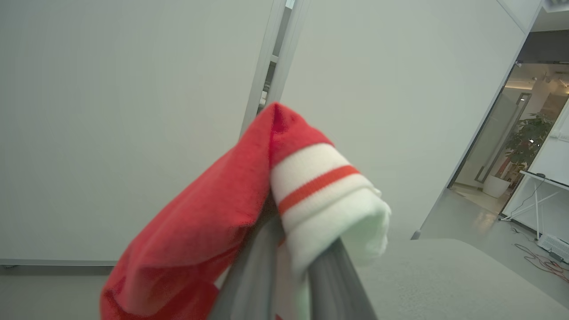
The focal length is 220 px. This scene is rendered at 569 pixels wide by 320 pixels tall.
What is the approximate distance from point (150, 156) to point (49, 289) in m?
0.46

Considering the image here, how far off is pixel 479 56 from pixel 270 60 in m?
0.84

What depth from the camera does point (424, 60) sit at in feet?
2.39

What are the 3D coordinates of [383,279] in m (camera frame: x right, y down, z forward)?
(0.216, 0.259, 0.464)

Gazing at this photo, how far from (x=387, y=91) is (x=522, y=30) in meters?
0.74

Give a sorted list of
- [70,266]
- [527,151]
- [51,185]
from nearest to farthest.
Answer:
[51,185], [70,266], [527,151]

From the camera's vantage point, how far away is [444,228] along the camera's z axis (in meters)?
2.03

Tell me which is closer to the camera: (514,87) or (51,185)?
(51,185)

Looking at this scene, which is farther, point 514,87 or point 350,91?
point 514,87

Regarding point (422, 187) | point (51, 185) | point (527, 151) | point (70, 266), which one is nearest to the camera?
point (51, 185)

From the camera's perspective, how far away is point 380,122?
0.77m

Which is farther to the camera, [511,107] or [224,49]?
[511,107]

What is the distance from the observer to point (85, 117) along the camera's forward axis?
47.6cm

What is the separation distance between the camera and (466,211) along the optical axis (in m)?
2.72

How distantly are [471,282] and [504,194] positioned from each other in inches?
178.45

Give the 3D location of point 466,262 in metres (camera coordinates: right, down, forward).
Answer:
(0.565, 0.320, 0.649)

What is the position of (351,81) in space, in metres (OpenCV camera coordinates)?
(0.211, -0.243, 0.671)

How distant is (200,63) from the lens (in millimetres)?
520

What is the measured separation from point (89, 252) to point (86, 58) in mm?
519

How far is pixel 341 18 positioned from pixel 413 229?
1048 mm

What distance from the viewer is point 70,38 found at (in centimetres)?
41.3

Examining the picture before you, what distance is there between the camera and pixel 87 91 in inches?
18.14

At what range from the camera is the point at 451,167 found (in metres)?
1.02
